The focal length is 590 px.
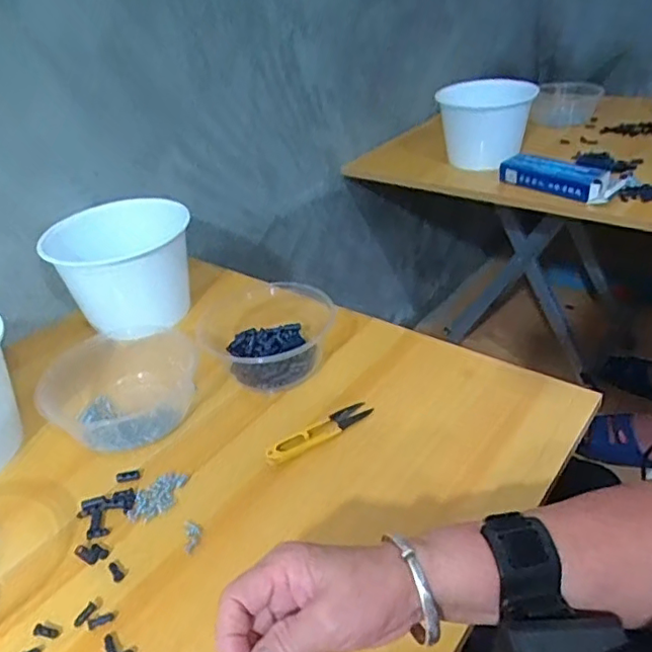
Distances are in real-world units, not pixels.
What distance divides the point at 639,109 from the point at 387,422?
60.5 cm

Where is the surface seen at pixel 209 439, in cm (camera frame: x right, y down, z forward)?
(-10.2, 9.9, 51.0)

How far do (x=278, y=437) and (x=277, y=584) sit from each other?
20.3 centimetres

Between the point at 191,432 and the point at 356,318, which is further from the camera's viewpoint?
the point at 356,318

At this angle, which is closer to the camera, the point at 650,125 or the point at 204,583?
the point at 204,583

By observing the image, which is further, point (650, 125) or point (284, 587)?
point (650, 125)

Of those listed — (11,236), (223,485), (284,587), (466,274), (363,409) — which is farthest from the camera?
(466,274)

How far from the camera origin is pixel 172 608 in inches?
15.38

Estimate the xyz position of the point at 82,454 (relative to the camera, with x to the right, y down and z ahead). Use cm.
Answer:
(-21.3, 11.2, 51.4)

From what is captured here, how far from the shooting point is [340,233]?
1.010 m

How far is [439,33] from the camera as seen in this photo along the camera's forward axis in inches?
34.57

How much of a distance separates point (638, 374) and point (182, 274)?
0.830 meters

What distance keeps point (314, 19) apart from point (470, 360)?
1.852 feet

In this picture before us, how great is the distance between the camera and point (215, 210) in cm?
78.1

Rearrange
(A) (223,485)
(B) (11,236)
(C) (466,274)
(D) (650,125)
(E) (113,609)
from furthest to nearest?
(C) (466,274) → (D) (650,125) → (B) (11,236) → (A) (223,485) → (E) (113,609)

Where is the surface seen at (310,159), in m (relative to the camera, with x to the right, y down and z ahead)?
(-0.024, -0.255, 0.899)

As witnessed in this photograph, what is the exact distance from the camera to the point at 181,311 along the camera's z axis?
683 mm

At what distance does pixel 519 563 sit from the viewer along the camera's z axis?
1.018 feet

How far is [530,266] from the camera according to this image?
3.270 feet

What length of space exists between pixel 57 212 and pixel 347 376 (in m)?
0.370

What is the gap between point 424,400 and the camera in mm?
531

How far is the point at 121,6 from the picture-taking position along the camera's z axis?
0.631 m

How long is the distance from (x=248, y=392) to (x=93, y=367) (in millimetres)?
151
